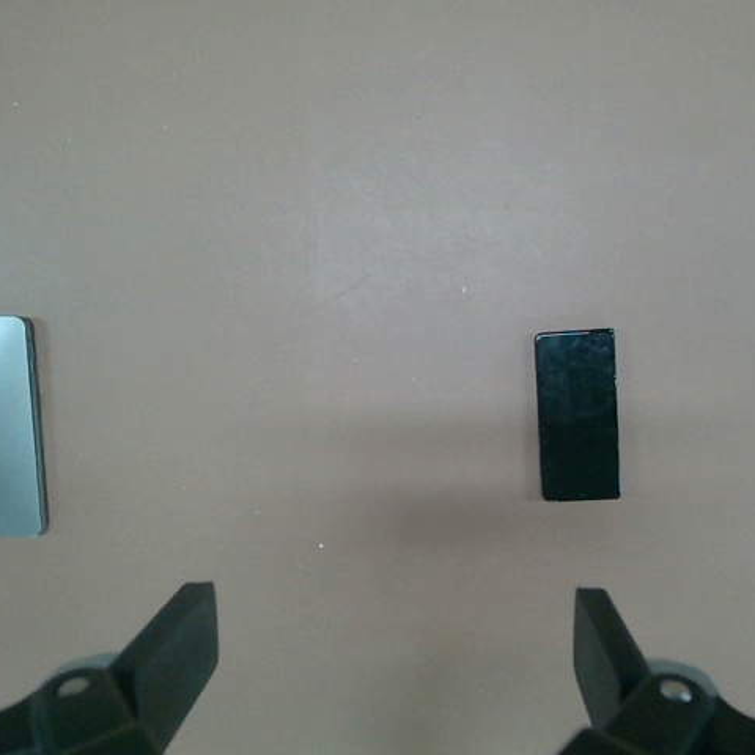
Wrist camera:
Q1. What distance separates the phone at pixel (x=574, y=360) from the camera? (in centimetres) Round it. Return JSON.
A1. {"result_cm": 55}

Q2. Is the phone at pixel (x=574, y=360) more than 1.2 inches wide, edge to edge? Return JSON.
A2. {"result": true}

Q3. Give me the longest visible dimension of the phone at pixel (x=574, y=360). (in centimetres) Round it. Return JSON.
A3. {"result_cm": 16}

